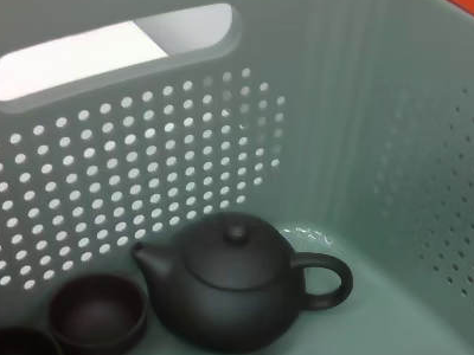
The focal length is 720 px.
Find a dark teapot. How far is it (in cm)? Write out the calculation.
Location: (225, 284)
Opposite edges: (156, 312), (309, 253)
Size in pixels = √((309 - 156)² + (312 - 253)²) = 164 px
Actual size ≈ 7.8 cm
Distance = focal length · actual size / size in pixels = 720 · 7.8 / 164 = 34.2 cm
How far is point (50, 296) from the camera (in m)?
0.343
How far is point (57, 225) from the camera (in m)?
0.323
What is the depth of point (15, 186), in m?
0.297
